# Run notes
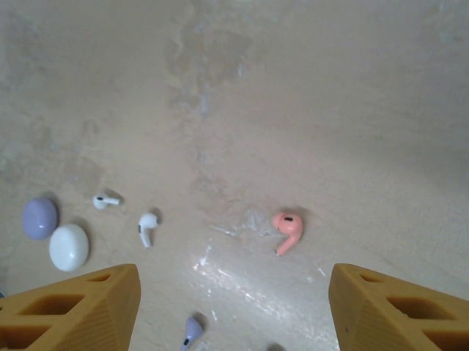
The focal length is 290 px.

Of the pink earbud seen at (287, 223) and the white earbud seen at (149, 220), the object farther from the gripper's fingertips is the white earbud.
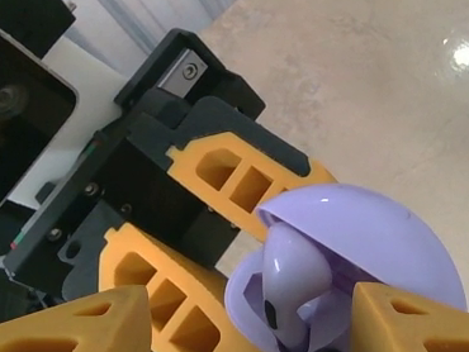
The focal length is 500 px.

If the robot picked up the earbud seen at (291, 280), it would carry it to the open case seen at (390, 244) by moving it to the right in the frame.
